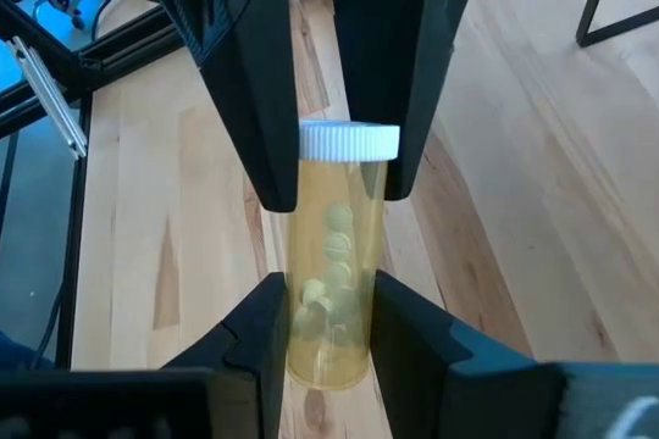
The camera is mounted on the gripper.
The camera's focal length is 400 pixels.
- width across the pale yellow bottle at (x=347, y=148): 2.1 cm
- the pale yellow bottle at (x=347, y=148) end-to-end length: 6.0 cm
- distance from camera to the pale yellow bottle at (x=347, y=148): 7.9 cm
